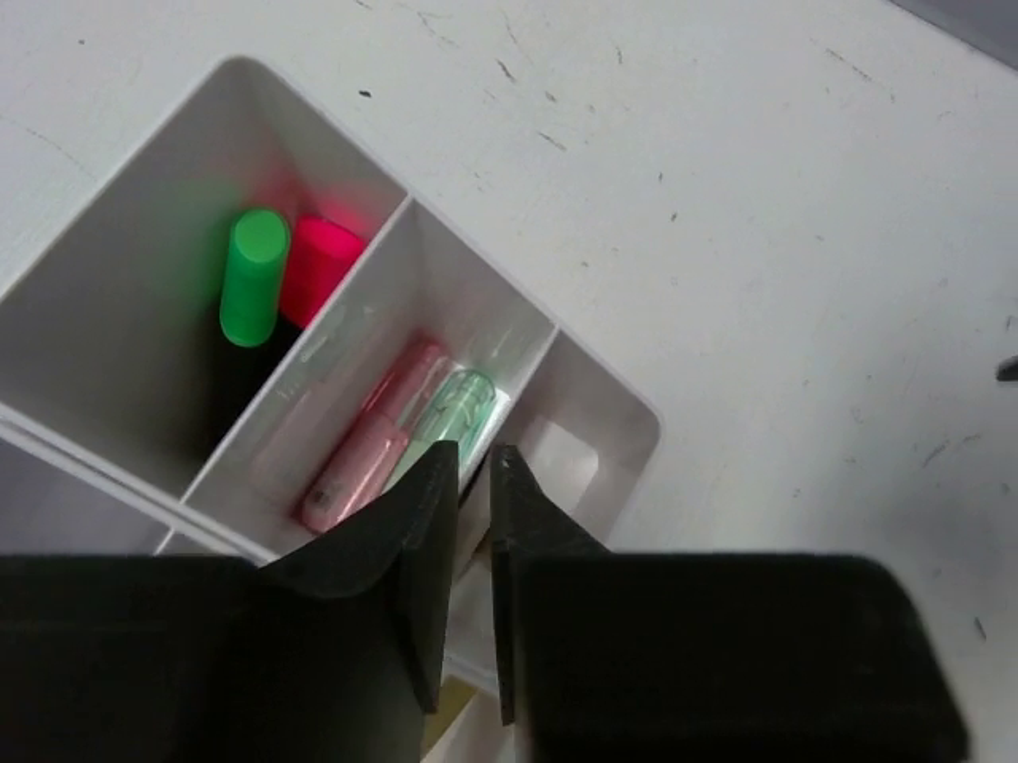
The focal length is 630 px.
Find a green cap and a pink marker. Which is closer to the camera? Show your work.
Green cap: pixel (260, 234), depth ≈ 16.9 cm
Pink marker: pixel (352, 480), depth ≈ 22.9 cm
Comparison: 16.9 < 22.9
Answer: green cap
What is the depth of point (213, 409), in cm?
21.2
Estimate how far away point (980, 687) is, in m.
0.26
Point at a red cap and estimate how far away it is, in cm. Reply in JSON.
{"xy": [326, 250], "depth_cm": 19.3}
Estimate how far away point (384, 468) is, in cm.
23.1
